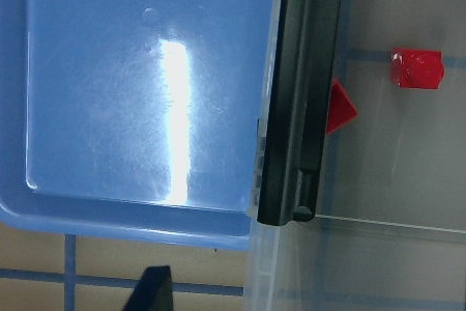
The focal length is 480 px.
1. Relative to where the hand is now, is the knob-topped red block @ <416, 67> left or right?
Right.
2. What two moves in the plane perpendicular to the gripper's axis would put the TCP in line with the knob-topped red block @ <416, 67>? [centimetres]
9.3 centimetres right, then 5.9 centimetres up.
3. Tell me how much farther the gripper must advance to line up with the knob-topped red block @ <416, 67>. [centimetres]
About 22.1 centimetres.
